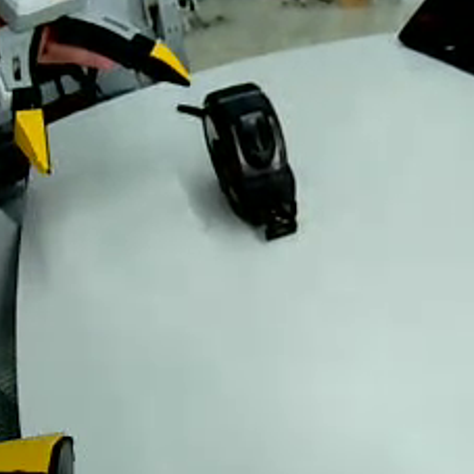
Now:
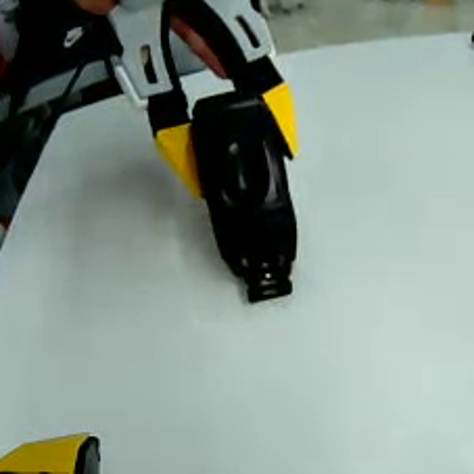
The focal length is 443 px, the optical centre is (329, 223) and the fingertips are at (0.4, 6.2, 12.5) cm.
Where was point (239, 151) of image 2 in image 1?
[256, 123]
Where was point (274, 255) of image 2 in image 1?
[281, 204]
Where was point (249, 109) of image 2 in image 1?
[254, 96]
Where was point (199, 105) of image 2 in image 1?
[211, 96]
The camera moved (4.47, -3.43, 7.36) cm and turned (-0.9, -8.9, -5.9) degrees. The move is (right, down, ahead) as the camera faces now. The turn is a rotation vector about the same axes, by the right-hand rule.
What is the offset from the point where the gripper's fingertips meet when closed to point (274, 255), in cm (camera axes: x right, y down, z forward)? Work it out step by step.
Match in image 1: (281, 204)
Lens distortion: small
Without the rotation = (281, 204) rotated by (0.9, 8.9, 5.9) degrees = (352, 196)
Disparity in x = 352 - 274 = 78 px
Pixels from centre = 352 - 329 = 23 px
Depth = (focal length × move right - pixels from centre × move ahead) / disparity = (443 × 4.47 - 23 × 7.36) / 78 = (1980.21 - 169.28) / 78 = 1810.93 / 78 = 23.2 cm
Right of the camera = (x - centre x) × depth / focal length = (274 - 329) × 23.2 / 443 = -2.9 cm
Down from the camera = (y - centre y) × depth / focal length = (255 - 223) × 23.2 / 443 = 1.7 cm
From the fingertips = (right, down, depth) - fingertips = (-2.9, 1.7, 23.2) - (0.4, 6.2, 12.5) = (-3.3, -4.5, 10.7) cm
If I closed now, would that point be between the fingertips? no
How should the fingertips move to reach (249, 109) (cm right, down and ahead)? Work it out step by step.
Match in image 1: (254, 96)
Lens distortion: small
Without the rotation = (254, 96) rotated by (0.9, 8.9, 5.9) degrees = (337, 87)
Disparity in x = 337 - 249 = 88 px
Pixels from centre = 337 - 329 = 8 px
Depth = (focal length × move right - pixels from centre × move ahead) / disparity = (443 × 4.47 - 8 × 7.36) / 88 = (1980.21 - 58.88) / 88 = 1921.33 / 88 = 21.8 cm
Right of the camera ≈ -4.1 cm
Down from the camera ≈ -5.8 cm
From the fingertips = (right, down, depth) - fingertips = (-4.1, -5.8, 21.8) - (0.4, 6.2, 12.5) = (-4.5, -12.0, 9.3) cm
If I closed now, would that point be between the fingertips? no
